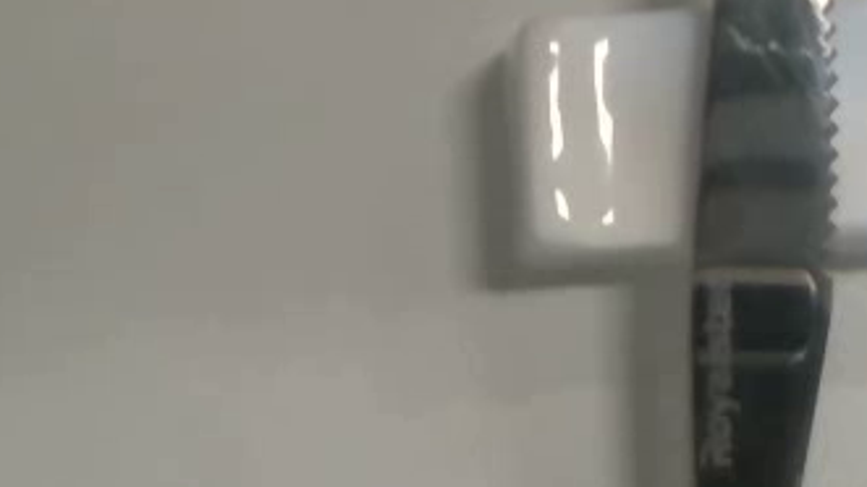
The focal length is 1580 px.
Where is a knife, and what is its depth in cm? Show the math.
Position in the image: (766, 174)
Endpoints: (693, 337), (827, 342)
Size in pixels = √((827 − 693)² + (342 − 337)²) = 134 px
Real size ≈ 1.6 cm
Distance = focal length × real size ÷ size in pixels = 1580 × 1.6 ÷ 134 = 18.9 cm
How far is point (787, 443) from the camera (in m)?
0.200
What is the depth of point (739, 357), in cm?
20.0
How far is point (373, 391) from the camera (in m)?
0.218
